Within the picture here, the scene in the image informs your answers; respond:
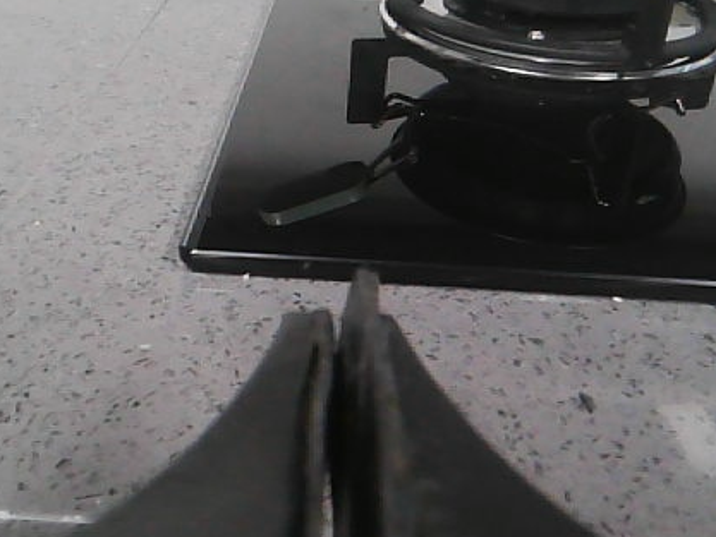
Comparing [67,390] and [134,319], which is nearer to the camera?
[67,390]

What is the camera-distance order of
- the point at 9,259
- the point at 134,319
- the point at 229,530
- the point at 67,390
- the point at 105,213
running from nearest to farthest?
1. the point at 229,530
2. the point at 67,390
3. the point at 134,319
4. the point at 9,259
5. the point at 105,213

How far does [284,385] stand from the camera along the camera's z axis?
3.57 inches

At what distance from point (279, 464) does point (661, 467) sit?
141 millimetres

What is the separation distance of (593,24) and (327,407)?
33.3 centimetres

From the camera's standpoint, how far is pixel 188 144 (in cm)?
31.3

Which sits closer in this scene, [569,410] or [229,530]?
[229,530]

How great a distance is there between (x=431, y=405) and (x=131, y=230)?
19.1 cm

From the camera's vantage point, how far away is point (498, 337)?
227mm

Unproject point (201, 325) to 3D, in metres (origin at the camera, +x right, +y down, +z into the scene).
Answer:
(-0.041, 0.015, 0.224)

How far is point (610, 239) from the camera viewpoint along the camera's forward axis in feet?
0.861

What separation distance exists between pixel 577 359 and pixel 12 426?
0.447ft

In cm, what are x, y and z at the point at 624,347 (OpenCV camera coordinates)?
(6.9, 2.0, 22.6)

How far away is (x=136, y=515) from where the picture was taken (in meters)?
0.066

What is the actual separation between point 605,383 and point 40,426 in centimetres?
13.3

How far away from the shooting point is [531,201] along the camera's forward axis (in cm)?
28.0

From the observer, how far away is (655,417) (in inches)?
8.10

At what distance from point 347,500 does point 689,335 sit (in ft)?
0.513

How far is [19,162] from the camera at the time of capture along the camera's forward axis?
295 millimetres

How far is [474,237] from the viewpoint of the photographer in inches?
10.21

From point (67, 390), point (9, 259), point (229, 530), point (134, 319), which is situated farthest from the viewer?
point (9, 259)

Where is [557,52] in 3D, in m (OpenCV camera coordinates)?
(0.087, -0.095, 0.365)

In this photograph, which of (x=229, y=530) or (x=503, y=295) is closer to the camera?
(x=229, y=530)
